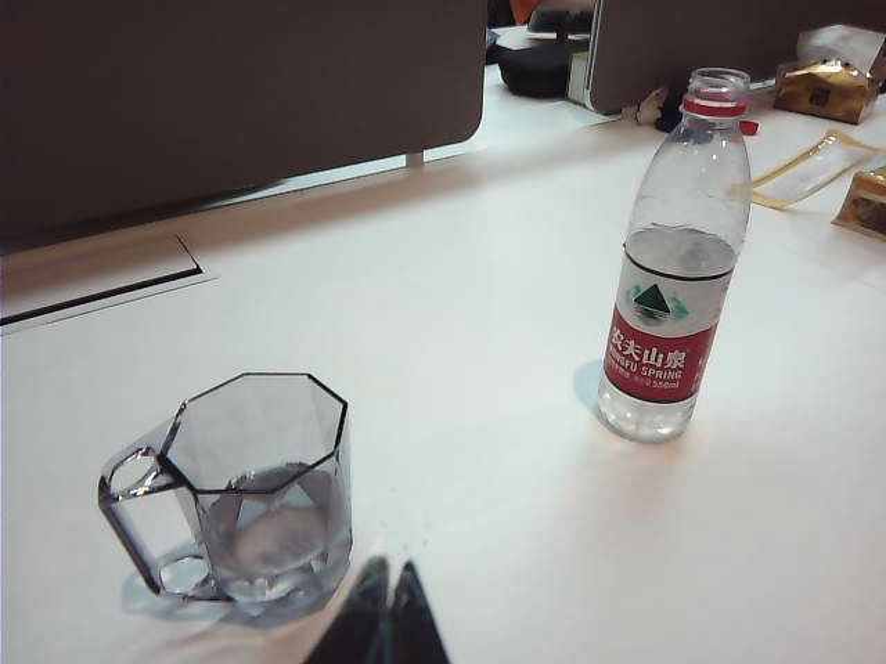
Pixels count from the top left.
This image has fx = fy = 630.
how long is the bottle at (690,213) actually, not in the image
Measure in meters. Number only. 0.231
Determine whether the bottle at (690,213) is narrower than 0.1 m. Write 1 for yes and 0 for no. 1
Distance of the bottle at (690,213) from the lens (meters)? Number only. 0.339
